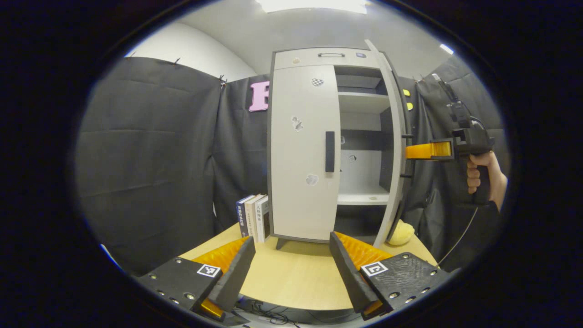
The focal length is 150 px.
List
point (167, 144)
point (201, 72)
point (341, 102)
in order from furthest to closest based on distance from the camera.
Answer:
point (201, 72) → point (167, 144) → point (341, 102)

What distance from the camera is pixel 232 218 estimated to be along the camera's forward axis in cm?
129.6

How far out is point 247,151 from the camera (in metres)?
1.229

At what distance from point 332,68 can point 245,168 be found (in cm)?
109.2

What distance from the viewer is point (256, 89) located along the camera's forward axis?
3.912 ft

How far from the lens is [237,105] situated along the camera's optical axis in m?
1.231

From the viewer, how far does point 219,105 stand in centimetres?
125.2

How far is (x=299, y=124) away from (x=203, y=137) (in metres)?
1.031

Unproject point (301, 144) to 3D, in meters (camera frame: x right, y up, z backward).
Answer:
(0.040, 0.094, -0.554)

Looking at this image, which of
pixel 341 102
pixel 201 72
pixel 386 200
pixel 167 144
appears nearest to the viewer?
pixel 386 200

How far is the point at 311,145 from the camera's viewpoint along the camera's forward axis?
1.783ft

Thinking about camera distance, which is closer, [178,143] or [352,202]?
[352,202]

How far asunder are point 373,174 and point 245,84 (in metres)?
1.431

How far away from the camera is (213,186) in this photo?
1237 millimetres

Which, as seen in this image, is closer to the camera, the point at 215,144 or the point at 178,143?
the point at 178,143

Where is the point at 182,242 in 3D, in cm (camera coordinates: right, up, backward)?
(-92.8, -74.1, -82.6)

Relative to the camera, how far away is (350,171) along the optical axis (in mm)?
803

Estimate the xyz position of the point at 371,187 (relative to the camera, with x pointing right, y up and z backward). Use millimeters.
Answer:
(429, -131, -685)

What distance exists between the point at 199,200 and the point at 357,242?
4.317 ft

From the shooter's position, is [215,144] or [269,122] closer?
[269,122]

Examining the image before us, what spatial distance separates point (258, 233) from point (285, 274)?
1.069 ft

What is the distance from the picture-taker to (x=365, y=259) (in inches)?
3.51

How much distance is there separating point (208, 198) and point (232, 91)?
1232mm
